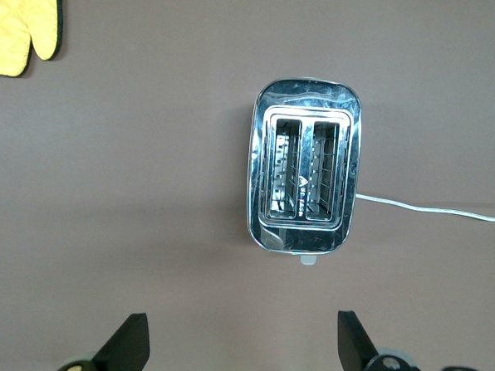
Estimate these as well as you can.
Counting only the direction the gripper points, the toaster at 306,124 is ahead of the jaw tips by 0.294 m.
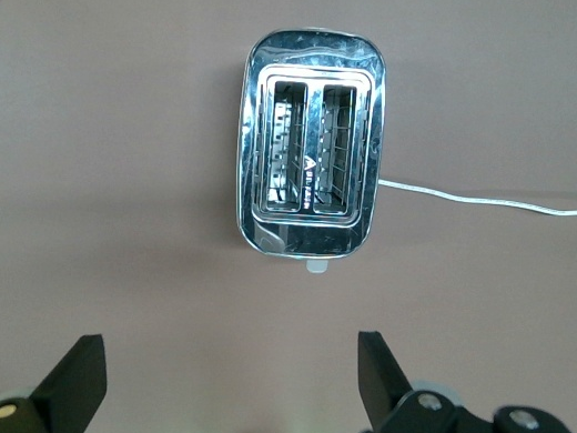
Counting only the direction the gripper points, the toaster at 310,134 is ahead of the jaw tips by 0.307 m.
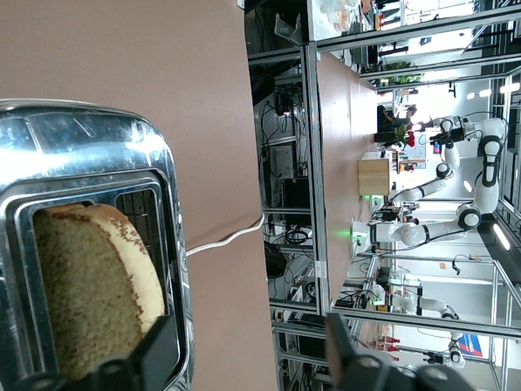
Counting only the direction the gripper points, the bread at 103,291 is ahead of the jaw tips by 0.020 m.
